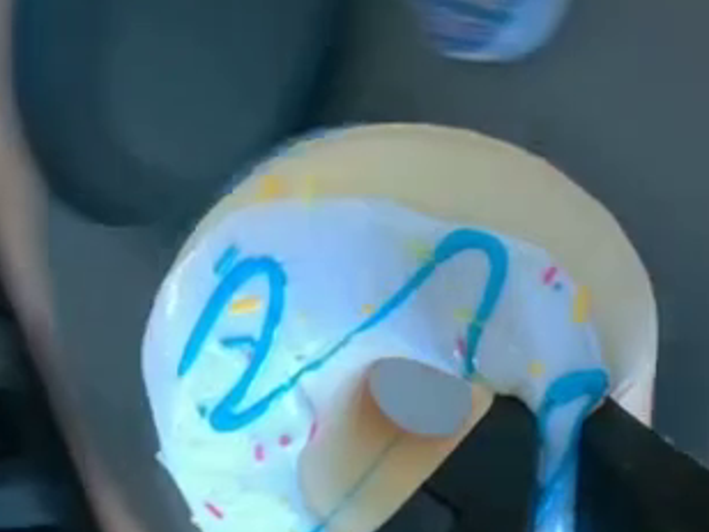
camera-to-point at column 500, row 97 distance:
260 mm
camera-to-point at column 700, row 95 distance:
217 mm
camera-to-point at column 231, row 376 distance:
114 mm
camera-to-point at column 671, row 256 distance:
219 mm
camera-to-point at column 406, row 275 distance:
102 mm
